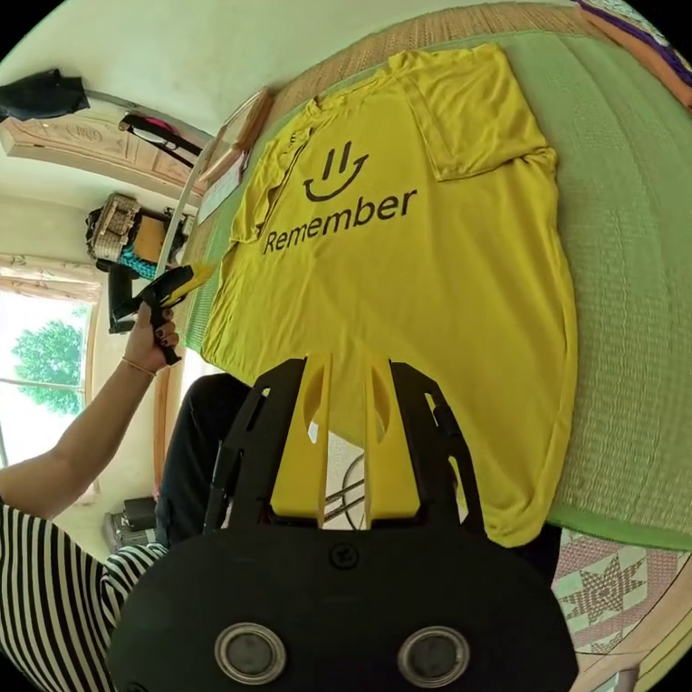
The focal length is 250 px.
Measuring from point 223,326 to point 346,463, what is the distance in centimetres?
89.0

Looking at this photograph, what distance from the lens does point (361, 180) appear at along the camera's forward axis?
0.41 metres

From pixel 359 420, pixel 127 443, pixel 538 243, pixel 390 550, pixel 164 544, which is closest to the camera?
pixel 390 550

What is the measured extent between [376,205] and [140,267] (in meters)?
3.31

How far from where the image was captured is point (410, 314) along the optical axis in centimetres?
30.4

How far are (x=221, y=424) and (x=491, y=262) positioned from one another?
634mm

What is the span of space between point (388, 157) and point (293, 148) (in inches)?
14.71

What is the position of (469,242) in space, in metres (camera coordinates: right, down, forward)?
(0.148, -0.126, 0.272)

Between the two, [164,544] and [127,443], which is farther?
[127,443]

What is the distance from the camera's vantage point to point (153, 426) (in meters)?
3.26

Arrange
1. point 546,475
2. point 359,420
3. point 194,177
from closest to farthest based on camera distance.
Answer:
point 546,475
point 359,420
point 194,177

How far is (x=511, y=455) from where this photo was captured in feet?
0.66

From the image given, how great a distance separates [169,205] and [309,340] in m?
2.99

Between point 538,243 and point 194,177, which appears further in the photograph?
point 194,177

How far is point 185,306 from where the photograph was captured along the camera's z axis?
0.92m

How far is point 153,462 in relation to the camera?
3300 mm

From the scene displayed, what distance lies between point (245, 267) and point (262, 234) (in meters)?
0.10

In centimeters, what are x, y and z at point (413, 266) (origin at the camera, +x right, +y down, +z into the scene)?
(8.7, -10.3, 31.5)

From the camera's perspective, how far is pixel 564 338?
0.19 metres

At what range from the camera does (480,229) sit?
0.872 ft

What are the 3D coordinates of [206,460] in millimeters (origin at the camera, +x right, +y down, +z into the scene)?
(-338, 271, 519)

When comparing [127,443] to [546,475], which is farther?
[127,443]

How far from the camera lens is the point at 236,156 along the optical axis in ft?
2.77
